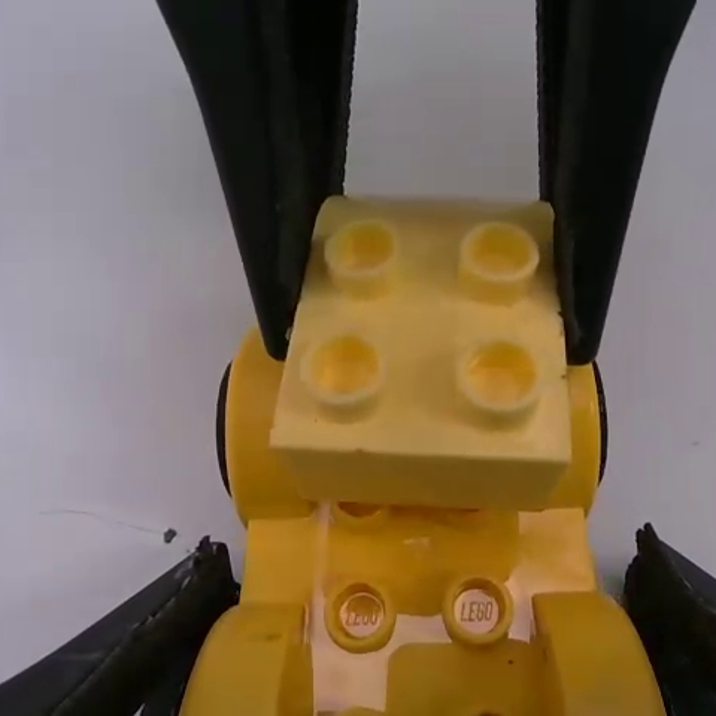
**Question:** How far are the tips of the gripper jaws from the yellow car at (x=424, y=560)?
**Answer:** Approximately 0.4 inches.

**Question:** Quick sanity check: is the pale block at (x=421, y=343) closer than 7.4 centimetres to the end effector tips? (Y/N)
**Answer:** Y.

